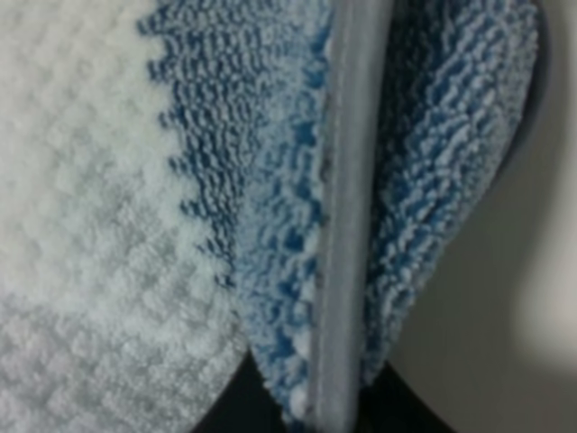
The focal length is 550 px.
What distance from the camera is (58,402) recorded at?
5.01 inches

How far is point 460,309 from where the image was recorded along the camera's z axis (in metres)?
0.11

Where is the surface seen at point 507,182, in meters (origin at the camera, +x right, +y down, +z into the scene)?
(0.043, -0.007, 0.110)

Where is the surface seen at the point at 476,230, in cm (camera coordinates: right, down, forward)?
(3.8, 0.3, 11.2)

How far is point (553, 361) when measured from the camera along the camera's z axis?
0.11 metres

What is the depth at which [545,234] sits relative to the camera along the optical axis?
10.8 cm

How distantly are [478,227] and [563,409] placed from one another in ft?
0.13

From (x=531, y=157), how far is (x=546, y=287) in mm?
26

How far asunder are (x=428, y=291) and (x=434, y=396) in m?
0.02

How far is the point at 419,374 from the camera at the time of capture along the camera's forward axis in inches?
4.63

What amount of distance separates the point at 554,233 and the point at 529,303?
0.58 inches

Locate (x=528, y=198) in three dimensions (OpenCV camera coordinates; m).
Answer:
(0.047, -0.004, 0.109)

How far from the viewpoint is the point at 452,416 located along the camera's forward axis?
117mm

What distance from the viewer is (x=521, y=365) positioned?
0.366 feet

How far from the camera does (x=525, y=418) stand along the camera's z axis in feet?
0.37

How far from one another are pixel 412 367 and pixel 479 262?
1.04 inches

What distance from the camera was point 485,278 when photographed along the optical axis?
0.11 meters
